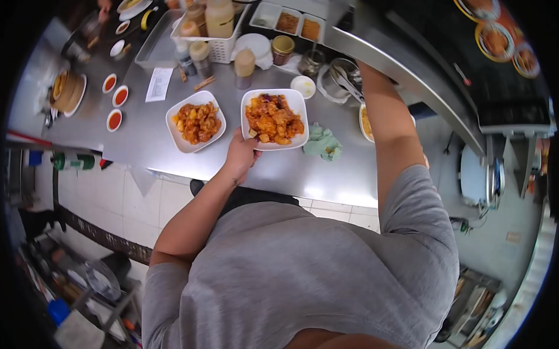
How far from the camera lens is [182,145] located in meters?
0.42

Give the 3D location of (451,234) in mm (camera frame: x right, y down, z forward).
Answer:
(200, 68, 131)

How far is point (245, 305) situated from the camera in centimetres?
14.5

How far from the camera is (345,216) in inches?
61.51

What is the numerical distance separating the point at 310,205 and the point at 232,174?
1164 mm

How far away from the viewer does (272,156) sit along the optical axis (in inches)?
29.23

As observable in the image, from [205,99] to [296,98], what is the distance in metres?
0.24

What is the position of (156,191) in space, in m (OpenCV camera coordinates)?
(-0.958, 0.126, 1.189)

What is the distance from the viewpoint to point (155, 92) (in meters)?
0.43

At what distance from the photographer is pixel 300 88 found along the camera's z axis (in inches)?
19.86

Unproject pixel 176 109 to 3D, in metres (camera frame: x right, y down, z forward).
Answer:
(-0.285, -0.182, 0.424)

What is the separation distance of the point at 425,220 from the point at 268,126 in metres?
0.33

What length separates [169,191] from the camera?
3.998ft

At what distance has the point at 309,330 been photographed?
0.11 metres

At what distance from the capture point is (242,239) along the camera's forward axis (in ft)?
0.72

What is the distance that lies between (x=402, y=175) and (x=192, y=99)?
50.5 cm
